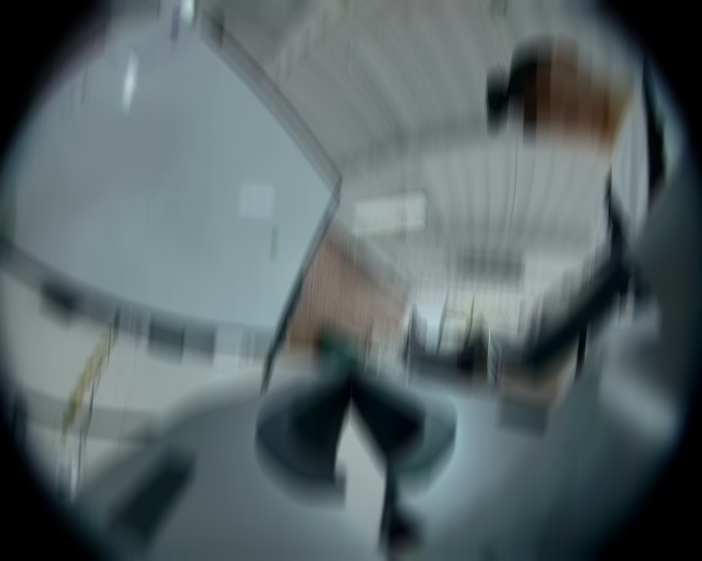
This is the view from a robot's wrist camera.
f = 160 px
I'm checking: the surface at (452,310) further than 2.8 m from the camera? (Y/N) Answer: Y
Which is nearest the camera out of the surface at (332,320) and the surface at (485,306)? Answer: the surface at (332,320)
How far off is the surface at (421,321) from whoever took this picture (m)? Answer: 6.71 m
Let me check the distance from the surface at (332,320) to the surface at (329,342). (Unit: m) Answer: 0.61 m
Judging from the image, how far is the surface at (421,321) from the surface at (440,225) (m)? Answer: 4.92 m
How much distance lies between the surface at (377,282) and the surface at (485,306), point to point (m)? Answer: 4.57 m
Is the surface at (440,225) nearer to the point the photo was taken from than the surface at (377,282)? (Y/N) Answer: Y
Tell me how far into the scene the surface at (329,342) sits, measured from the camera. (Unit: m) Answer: 3.57 m
